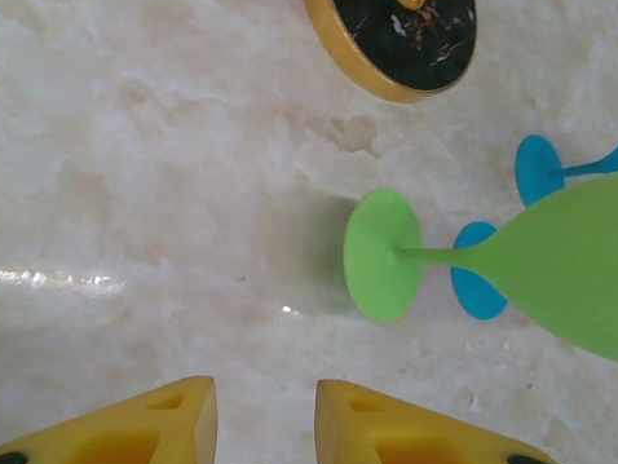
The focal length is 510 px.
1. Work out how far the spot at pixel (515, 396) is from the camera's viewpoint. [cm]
about 41.6 centimeters
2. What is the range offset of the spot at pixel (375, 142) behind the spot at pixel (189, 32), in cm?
about 7.7 centimeters
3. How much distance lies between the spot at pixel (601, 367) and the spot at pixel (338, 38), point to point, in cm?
about 39.8 centimeters
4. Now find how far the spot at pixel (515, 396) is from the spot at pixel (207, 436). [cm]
about 39.0 centimeters
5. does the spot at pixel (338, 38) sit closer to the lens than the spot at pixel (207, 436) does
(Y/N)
N
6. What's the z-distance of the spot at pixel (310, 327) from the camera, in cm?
about 30.2 centimeters
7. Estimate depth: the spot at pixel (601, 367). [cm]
about 49.9 centimeters
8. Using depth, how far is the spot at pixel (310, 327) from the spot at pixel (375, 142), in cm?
about 13.2 centimeters
